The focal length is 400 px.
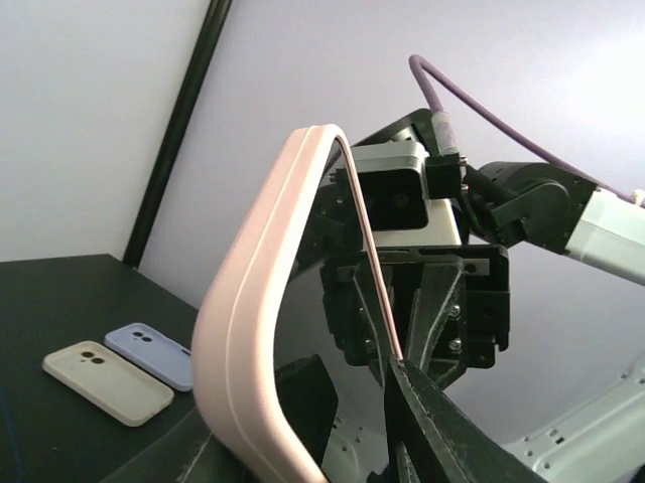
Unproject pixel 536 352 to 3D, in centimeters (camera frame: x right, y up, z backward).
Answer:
(35.8, -18.3, -66.1)

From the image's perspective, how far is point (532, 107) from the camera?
636mm

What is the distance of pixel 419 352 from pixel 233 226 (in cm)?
69.9

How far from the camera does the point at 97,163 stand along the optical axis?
0.738 meters

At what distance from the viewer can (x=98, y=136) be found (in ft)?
2.338

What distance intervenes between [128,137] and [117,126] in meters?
0.036

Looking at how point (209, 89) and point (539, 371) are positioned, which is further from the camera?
point (209, 89)

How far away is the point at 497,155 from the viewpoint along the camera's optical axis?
2.162 feet

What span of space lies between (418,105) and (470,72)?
9.7 centimetres

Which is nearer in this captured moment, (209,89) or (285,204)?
(285,204)

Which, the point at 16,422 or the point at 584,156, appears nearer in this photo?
the point at 16,422

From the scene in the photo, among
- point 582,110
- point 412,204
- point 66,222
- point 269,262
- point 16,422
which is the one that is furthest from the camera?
point 66,222

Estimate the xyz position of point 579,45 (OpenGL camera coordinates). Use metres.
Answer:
(0.401, 0.311, -0.611)

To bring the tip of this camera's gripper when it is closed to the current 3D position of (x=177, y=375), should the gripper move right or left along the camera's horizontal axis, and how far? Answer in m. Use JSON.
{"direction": "left", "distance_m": 0.206}

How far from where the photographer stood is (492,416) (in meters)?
0.689

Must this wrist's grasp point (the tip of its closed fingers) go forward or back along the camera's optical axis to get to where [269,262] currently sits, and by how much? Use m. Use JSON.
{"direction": "back", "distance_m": 0.032}

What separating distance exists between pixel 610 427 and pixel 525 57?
55.5 cm

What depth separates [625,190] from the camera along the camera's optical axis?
23.57 inches

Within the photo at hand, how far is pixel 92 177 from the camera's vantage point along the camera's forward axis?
740 millimetres

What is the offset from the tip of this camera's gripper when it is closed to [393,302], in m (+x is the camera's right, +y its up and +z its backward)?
(0.038, 0.001, -0.123)

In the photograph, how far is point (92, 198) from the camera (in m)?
0.760

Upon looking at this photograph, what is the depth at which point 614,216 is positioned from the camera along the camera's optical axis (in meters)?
0.289

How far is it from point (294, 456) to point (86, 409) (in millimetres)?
494

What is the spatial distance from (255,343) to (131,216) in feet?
3.013

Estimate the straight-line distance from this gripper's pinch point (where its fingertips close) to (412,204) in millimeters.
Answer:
133

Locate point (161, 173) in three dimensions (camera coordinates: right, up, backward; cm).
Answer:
(-35.1, 15.3, -85.3)

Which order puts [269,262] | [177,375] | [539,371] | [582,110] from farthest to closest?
[539,371] → [582,110] → [177,375] → [269,262]
